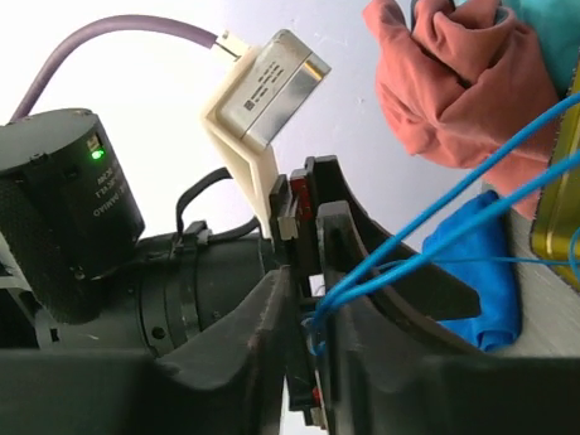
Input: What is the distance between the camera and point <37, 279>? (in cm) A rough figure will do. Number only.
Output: 19
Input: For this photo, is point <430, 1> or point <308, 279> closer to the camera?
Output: point <308, 279>
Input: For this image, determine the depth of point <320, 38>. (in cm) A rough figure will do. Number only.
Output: 63
